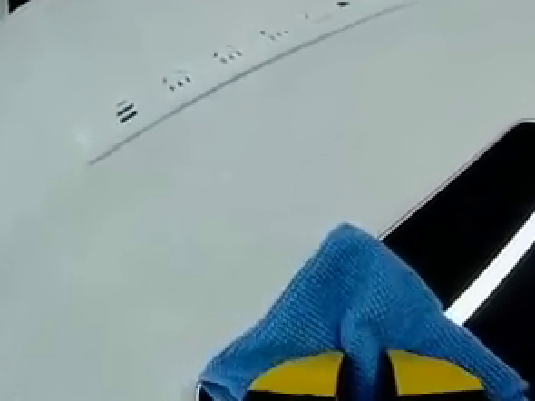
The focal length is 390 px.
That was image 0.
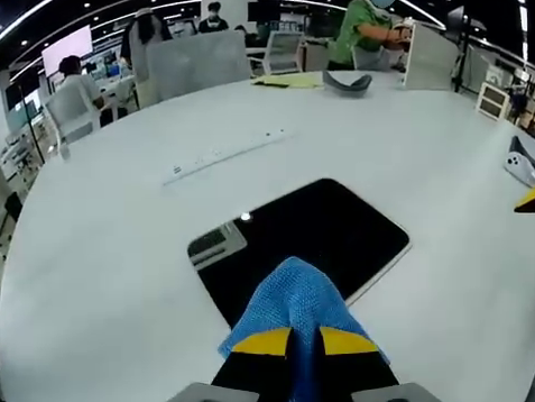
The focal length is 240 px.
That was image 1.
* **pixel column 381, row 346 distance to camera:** 164 mm
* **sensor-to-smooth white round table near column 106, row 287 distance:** 229 mm
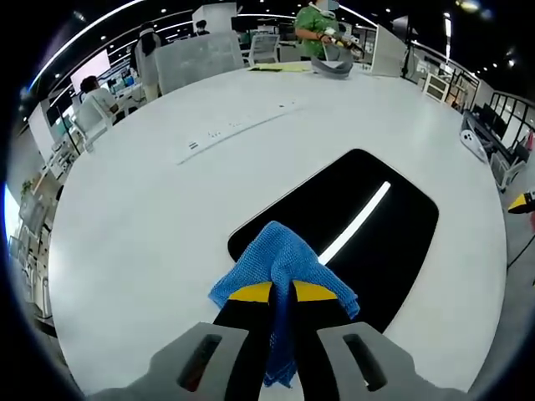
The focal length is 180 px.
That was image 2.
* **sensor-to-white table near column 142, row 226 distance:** 176 mm
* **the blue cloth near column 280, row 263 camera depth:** 119 mm
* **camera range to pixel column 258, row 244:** 126 mm
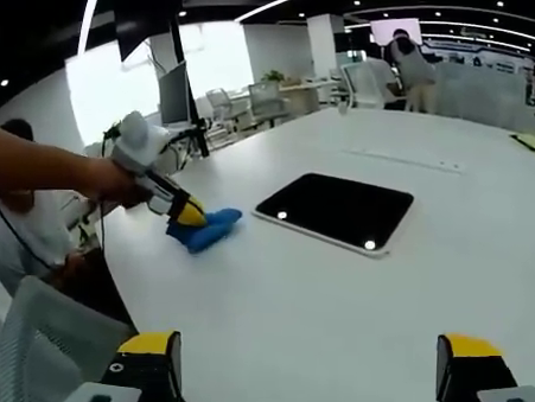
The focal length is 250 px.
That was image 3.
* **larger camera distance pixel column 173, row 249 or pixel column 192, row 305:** pixel column 173, row 249
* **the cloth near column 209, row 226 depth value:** 377 mm
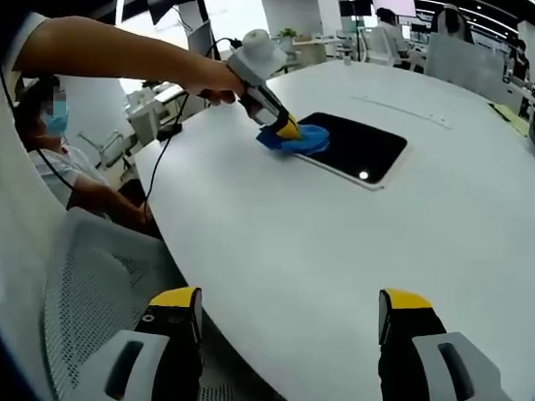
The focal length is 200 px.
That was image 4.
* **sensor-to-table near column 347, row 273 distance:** 188 mm
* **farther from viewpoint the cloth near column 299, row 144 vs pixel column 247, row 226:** the cloth near column 299, row 144
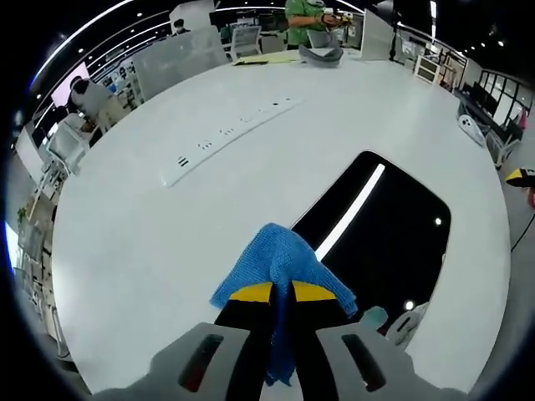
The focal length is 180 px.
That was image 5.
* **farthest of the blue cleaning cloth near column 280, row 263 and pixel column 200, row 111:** pixel column 200, row 111
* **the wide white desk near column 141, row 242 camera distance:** 168 mm
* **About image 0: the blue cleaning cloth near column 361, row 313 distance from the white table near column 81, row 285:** 147 mm
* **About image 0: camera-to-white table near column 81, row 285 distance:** 183 mm
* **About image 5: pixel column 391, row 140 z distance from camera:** 237 mm
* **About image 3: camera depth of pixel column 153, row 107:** 4031 mm
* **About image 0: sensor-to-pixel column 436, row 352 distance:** 106 mm
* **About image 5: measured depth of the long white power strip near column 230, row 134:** 259 mm
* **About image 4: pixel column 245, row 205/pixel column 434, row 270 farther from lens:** pixel column 245, row 205
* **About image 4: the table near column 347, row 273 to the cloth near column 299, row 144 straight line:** 224 mm
